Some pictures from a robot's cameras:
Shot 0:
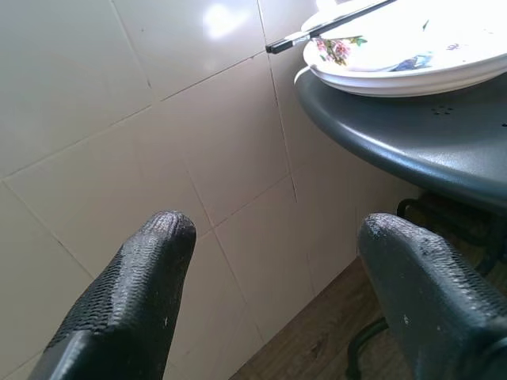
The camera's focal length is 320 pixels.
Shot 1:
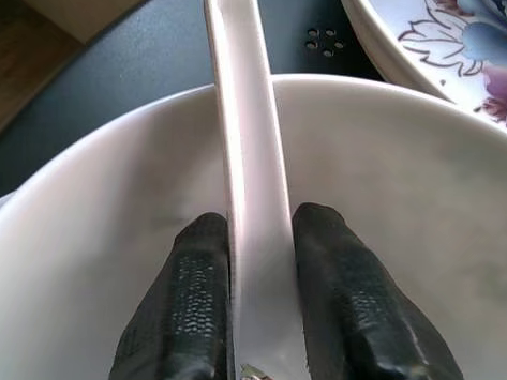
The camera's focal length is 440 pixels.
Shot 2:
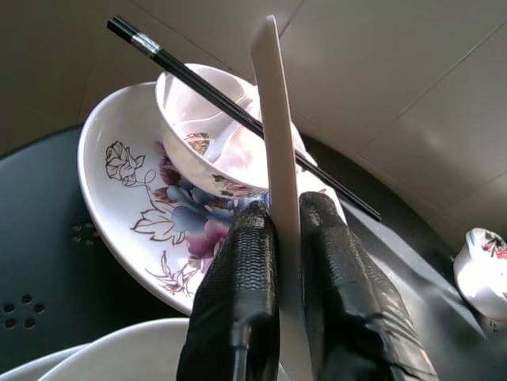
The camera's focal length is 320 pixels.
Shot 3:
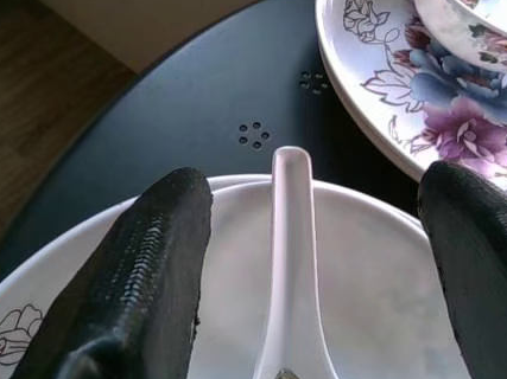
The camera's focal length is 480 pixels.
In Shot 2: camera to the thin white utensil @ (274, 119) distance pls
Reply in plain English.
About 89 mm.

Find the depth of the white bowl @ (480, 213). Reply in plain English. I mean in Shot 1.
The white bowl @ (480, 213) sits about 110 mm away.

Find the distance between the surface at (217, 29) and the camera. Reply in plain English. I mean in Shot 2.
Roughly 399 mm from the viewpoint.

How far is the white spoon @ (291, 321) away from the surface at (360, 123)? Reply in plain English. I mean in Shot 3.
About 105 mm apart.

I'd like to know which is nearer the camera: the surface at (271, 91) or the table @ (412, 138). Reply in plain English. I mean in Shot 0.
The table @ (412, 138) is the nearer one.

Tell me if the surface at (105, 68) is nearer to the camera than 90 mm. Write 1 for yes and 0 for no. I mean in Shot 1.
0

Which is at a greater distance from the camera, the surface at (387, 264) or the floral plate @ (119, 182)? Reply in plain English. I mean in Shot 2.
I'd go with the surface at (387, 264).

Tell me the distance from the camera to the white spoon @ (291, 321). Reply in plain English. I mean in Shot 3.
147 mm from the camera.

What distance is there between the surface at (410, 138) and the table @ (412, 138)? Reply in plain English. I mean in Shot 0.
Close to 1 mm.

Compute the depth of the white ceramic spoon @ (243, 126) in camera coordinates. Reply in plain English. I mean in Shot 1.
The white ceramic spoon @ (243, 126) sits about 98 mm away.

